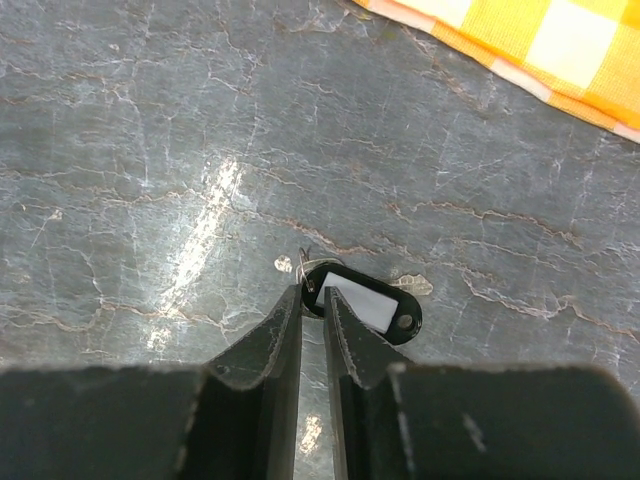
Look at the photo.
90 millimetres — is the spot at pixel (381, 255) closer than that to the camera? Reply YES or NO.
NO

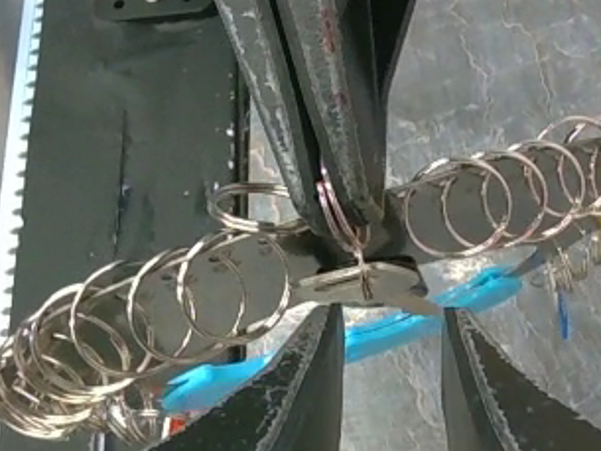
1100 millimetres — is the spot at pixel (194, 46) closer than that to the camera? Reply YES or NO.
YES

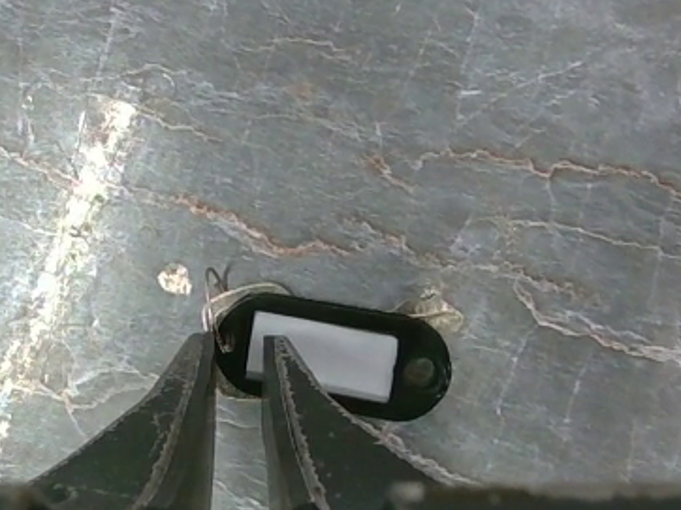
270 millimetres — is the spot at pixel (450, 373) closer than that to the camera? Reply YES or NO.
YES

